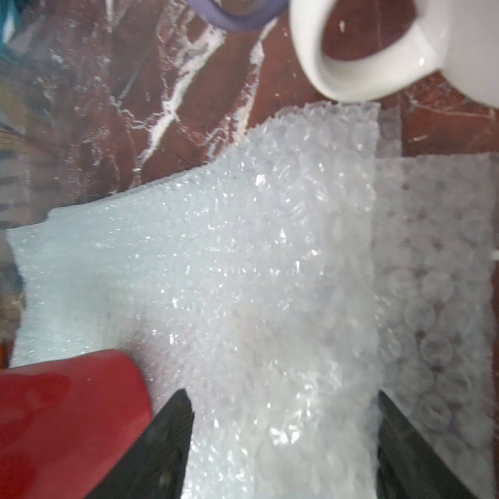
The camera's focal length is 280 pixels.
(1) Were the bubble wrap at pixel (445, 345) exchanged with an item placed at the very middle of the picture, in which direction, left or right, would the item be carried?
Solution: right
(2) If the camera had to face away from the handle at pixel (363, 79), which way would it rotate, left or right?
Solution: left
